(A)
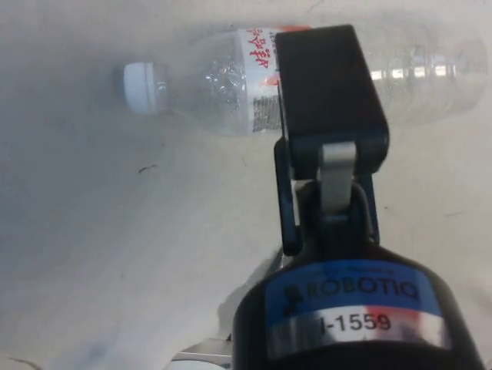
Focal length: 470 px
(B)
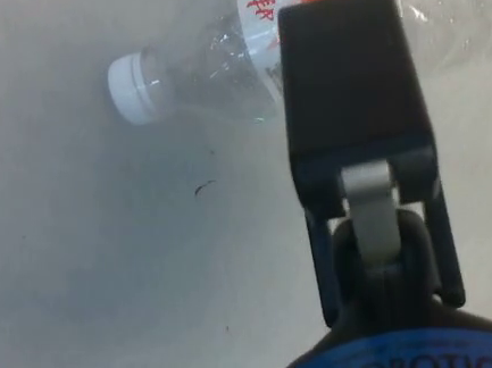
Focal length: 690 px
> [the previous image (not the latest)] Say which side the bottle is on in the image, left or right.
Right
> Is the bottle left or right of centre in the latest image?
Right
